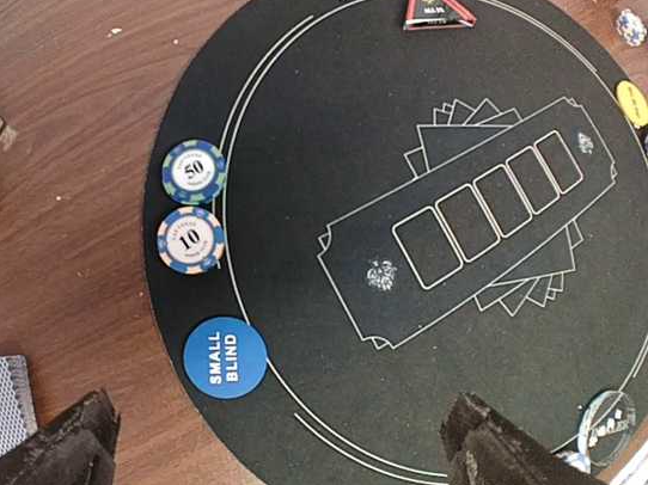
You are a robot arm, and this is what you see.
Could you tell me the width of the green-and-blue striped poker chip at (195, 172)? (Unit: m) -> 0.040 metres, roughly.
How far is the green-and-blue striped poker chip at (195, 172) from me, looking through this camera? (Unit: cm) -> Its depth is about 24.2 centimetres.
